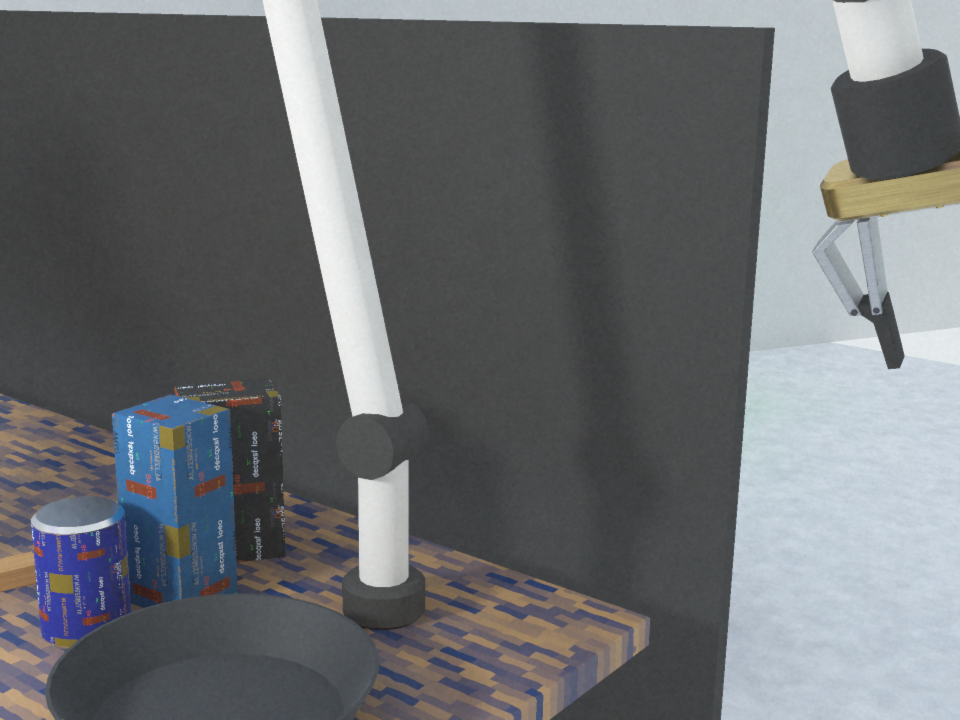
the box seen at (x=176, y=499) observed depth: 103.8 cm.
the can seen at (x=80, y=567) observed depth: 99.9 cm.
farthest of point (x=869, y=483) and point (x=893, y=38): Point (x=869, y=483).
